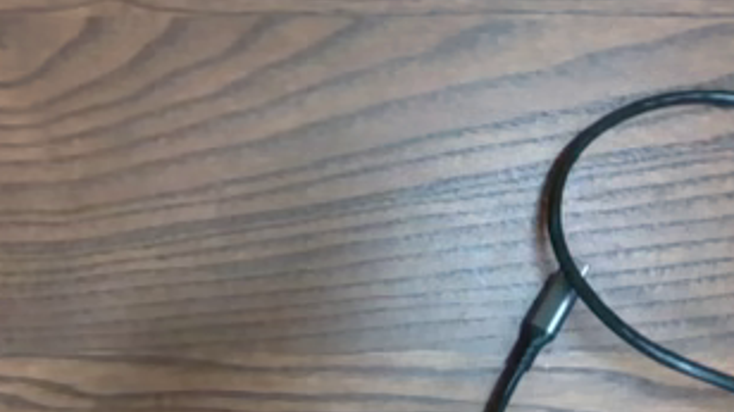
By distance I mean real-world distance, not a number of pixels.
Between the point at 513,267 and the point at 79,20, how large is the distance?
18.1cm

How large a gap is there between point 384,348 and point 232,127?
97mm

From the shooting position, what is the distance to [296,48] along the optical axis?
0.944 ft

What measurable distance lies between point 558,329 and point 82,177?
0.179 m

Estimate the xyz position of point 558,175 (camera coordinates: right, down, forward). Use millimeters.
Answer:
(69, -11, 278)

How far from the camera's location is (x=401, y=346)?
0.889ft

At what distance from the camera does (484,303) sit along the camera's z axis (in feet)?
0.895

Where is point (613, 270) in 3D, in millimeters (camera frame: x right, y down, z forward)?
(88, 23, 274)

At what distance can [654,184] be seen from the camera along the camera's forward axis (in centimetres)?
27.8

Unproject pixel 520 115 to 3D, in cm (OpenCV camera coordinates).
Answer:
(5.6, -3.2, 28.3)

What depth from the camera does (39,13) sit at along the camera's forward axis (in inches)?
11.47

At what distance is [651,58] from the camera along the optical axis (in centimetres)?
28.5

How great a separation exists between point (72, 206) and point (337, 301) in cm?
10.1

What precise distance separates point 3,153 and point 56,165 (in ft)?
0.064

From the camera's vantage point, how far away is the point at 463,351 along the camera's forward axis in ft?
0.887

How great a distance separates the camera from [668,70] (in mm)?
285

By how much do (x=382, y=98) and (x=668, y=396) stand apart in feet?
0.484

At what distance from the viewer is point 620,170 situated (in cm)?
27.9
